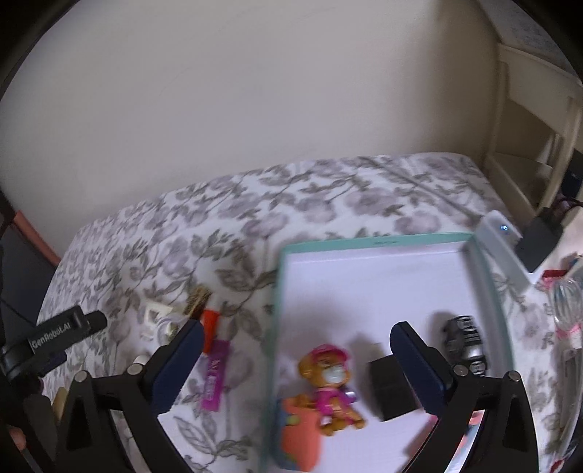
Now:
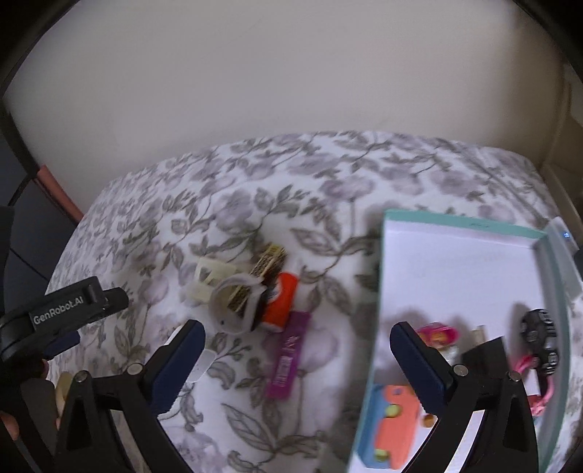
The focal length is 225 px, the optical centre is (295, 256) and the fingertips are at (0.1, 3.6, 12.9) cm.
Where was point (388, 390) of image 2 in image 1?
[286, 403]
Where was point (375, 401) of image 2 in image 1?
[277, 412]
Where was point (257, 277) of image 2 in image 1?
[186, 314]
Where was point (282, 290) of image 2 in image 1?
[206, 324]
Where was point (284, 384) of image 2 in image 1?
[211, 398]
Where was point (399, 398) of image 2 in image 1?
[296, 409]
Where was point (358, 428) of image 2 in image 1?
[266, 435]
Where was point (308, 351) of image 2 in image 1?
[229, 371]
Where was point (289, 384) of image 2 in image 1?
[217, 399]
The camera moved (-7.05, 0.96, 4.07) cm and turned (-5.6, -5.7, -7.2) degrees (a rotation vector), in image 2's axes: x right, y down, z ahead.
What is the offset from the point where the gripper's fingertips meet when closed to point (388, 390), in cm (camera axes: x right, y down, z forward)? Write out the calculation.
In image 1: (286, 403)
Lens distortion: too large to triangulate
Depth by eye ≈ 12.7 cm
Right of the camera ≈ 6.5 cm
Down from the camera ≈ 9.4 cm
From the fingertips = (right, down, depth) − fingertips = (6.5, 9.4, 12.7) − (0.1, 3.6, 12.9) = (6.4, 5.8, -0.2) cm
Would closing now pinch that exact spot? no
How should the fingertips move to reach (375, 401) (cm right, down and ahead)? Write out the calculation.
In image 1: (277, 412)
Lens distortion: too large to triangulate
Depth by eye ≈ 12.6 cm
Right of the camera ≈ 5.5 cm
Down from the camera ≈ 10.1 cm
From the fingertips = (right, down, depth) − fingertips = (5.5, 10.1, 12.6) − (0.1, 3.6, 12.9) = (5.4, 6.5, -0.3) cm
Would closing now pinch that exact spot? no
